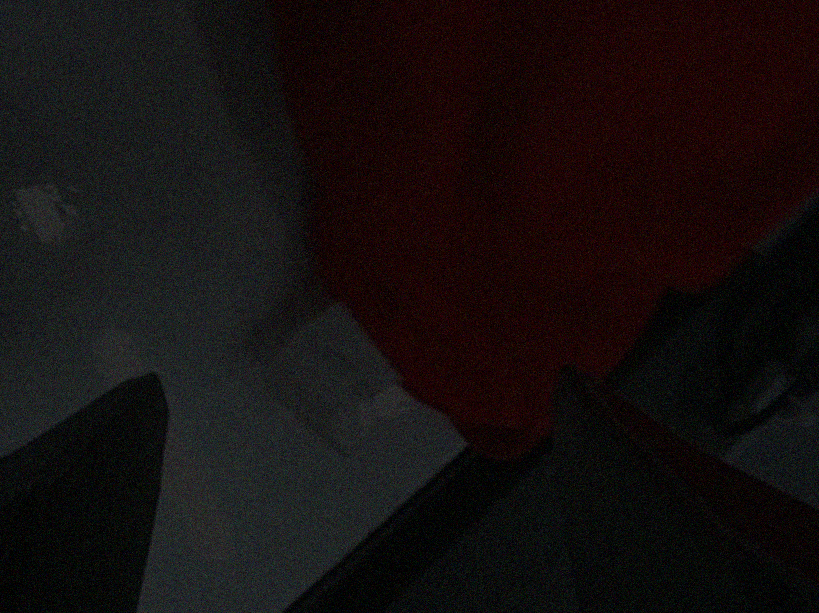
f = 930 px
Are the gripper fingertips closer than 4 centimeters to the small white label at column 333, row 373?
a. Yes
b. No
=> b. No
